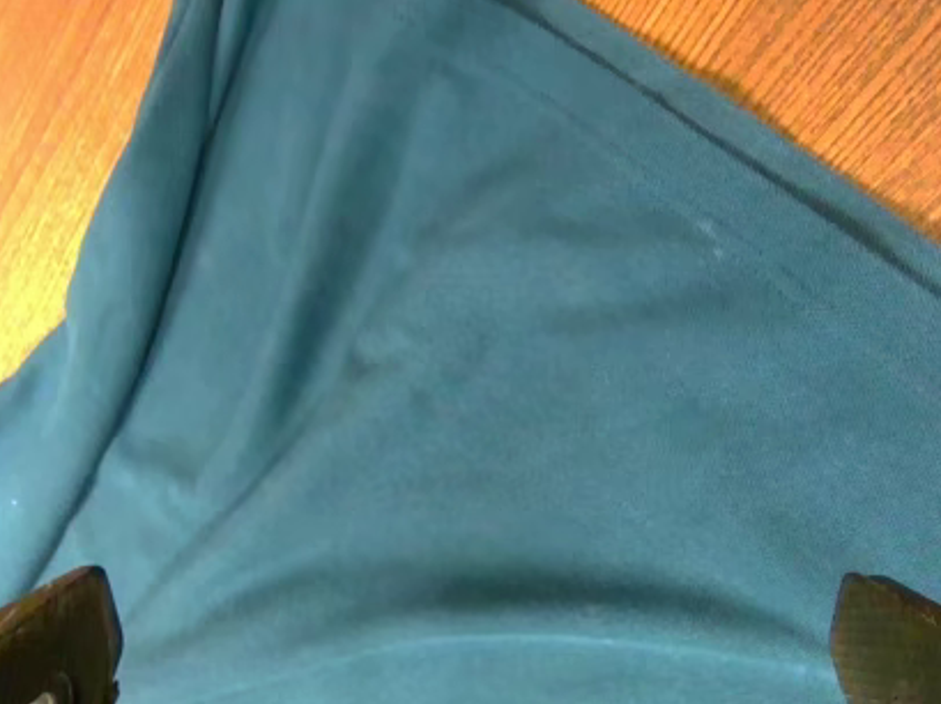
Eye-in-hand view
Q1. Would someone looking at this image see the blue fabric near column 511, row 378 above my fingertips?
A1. yes

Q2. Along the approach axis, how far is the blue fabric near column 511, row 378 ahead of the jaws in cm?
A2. 15.1 centimeters

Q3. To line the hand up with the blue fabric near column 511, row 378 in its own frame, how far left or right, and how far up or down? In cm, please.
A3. right: 0.6 centimeters; down: 4.7 centimeters

